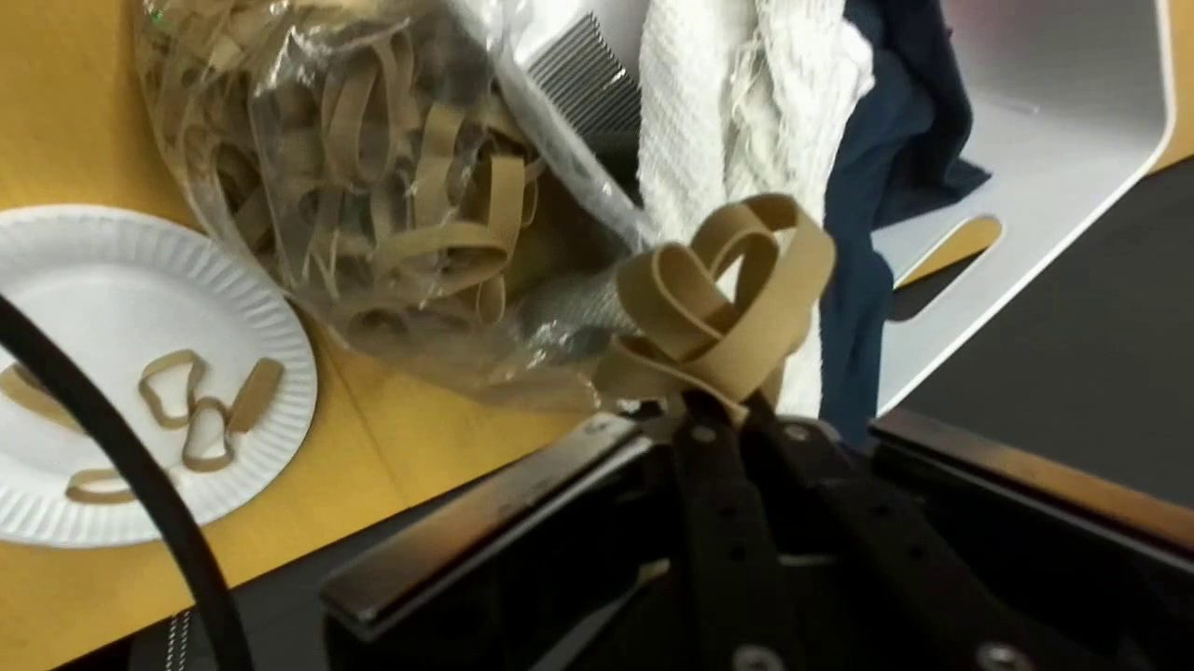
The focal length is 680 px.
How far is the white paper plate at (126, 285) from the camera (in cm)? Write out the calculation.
Real span ≈ 19.6 cm
Opposite edges: (65, 206), (287, 463)
Span in pixels = √((287 - 65)² + (463 - 206)²) = 340 px
Depth = focal length × real span / span in pixels = 680 × 19.6 / 340 = 39.2 cm
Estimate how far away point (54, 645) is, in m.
0.475
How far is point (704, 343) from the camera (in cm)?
14.1
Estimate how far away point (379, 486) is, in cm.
51.1
